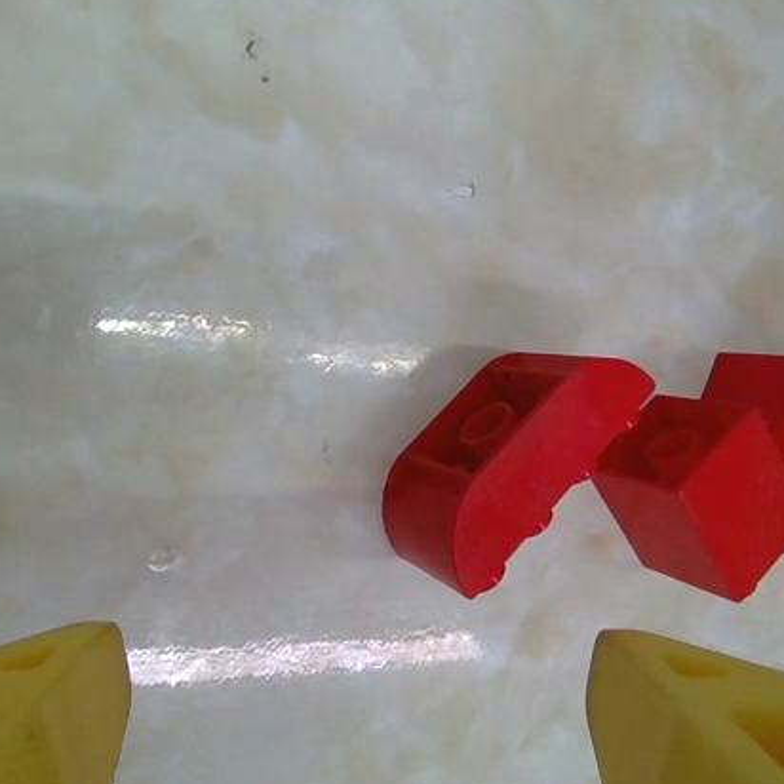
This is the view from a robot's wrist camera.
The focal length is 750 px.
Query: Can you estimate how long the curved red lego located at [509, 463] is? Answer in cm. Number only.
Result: 5.9
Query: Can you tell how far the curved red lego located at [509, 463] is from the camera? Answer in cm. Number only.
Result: 15.1
